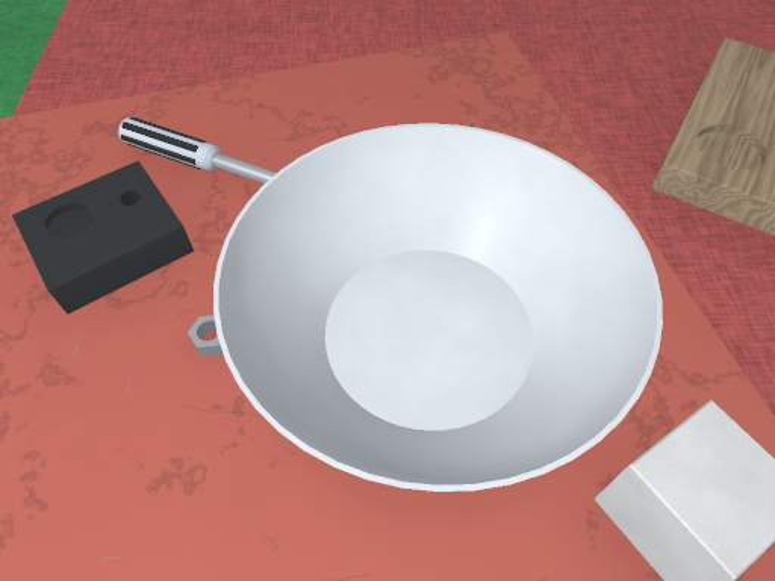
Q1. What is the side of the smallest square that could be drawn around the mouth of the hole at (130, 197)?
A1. 1.3 cm

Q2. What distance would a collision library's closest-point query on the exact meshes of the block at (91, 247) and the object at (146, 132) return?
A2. 2.2 cm

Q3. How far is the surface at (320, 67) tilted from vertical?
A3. 89 degrees

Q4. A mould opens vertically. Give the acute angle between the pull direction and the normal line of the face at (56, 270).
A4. 0 degrees

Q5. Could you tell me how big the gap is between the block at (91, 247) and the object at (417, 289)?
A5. 6.4 cm

